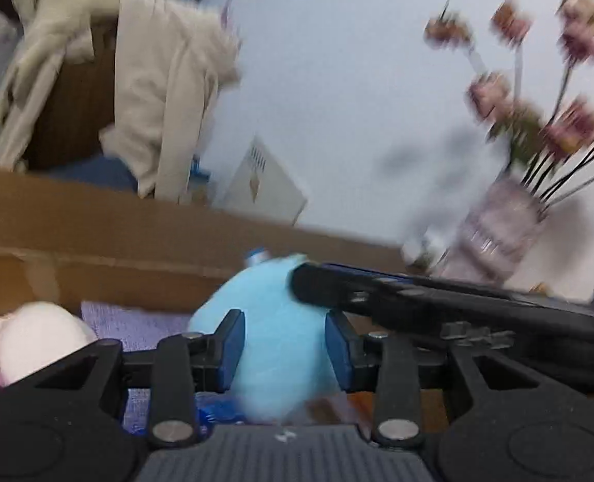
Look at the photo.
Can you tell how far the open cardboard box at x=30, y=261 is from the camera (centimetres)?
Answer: 18.2 centimetres
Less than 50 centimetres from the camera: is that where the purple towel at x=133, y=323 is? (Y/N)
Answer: Y
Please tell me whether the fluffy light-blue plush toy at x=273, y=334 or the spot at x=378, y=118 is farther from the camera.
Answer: the spot at x=378, y=118
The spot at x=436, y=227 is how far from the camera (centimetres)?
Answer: 79.5 centimetres
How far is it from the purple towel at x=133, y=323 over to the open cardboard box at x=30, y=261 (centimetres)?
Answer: 7.5 centimetres
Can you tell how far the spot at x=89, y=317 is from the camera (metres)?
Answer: 0.207 metres
